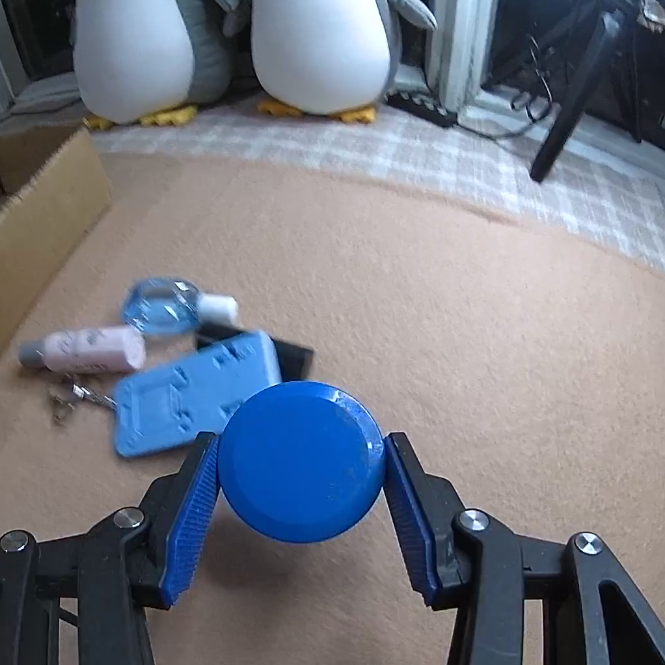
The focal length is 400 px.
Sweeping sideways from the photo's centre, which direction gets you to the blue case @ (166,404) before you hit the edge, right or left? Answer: Left
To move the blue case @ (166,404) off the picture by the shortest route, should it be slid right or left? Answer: Left
